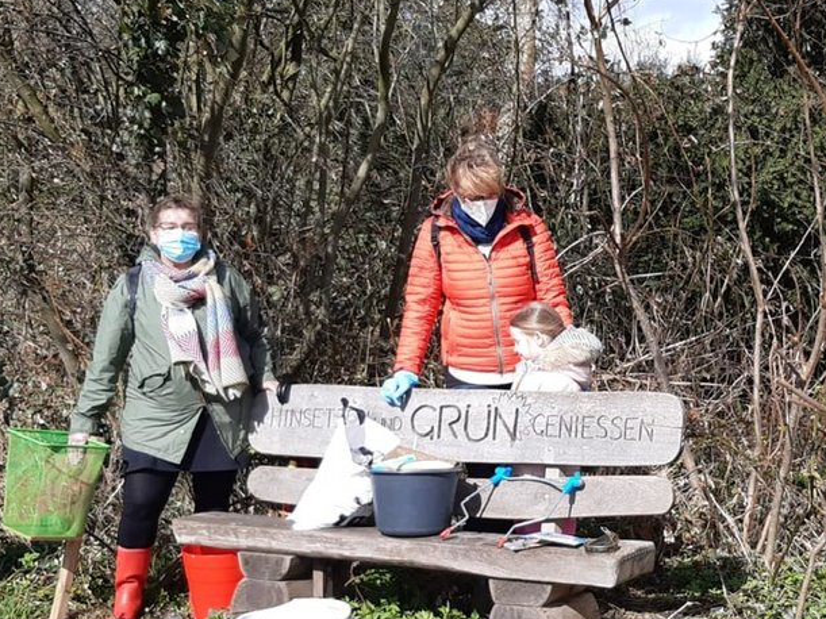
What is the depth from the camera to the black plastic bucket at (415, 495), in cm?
491.0
